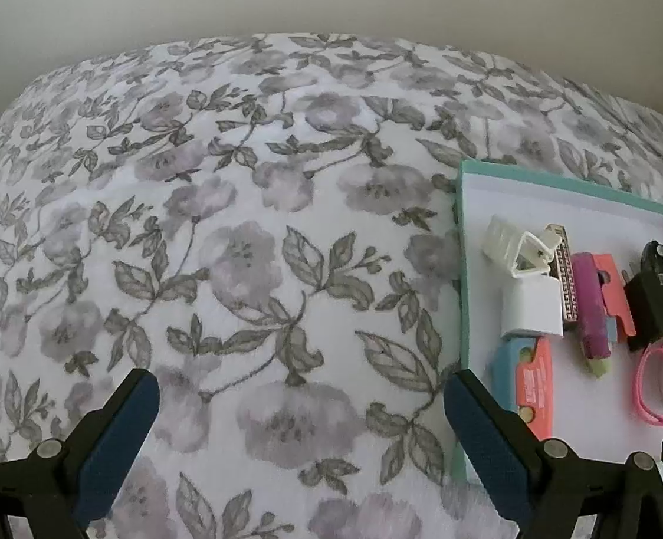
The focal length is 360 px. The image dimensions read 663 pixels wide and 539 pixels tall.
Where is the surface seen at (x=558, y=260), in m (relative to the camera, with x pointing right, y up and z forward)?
(0.169, 0.007, 0.232)

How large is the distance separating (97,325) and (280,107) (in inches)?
11.08

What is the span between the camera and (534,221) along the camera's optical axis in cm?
27.3

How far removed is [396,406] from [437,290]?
88 mm

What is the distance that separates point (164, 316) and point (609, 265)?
352 millimetres

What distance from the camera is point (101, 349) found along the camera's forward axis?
23.9 cm

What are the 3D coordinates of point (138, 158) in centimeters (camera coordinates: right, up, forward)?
(-20.8, 12.3, 34.2)

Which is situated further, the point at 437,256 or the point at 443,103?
the point at 443,103

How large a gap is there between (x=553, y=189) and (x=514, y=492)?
0.285m

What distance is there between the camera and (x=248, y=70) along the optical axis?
407 millimetres

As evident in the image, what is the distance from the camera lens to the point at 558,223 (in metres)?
0.271

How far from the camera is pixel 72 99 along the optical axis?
439mm

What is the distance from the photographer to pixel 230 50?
439 mm

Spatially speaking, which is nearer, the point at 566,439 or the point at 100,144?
the point at 566,439

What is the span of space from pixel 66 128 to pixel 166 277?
356 mm

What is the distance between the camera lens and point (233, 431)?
0.212 meters

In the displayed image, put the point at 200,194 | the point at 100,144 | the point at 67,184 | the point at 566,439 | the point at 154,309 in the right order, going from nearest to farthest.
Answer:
the point at 566,439 → the point at 154,309 → the point at 200,194 → the point at 67,184 → the point at 100,144

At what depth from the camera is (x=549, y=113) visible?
1.137 feet

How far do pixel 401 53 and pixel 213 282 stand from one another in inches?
14.59

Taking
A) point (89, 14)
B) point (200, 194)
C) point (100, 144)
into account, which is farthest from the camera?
point (89, 14)

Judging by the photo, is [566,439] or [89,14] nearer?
[566,439]

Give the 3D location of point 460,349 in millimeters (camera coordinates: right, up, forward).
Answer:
(88, -54, 232)

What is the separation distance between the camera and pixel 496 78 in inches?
14.92
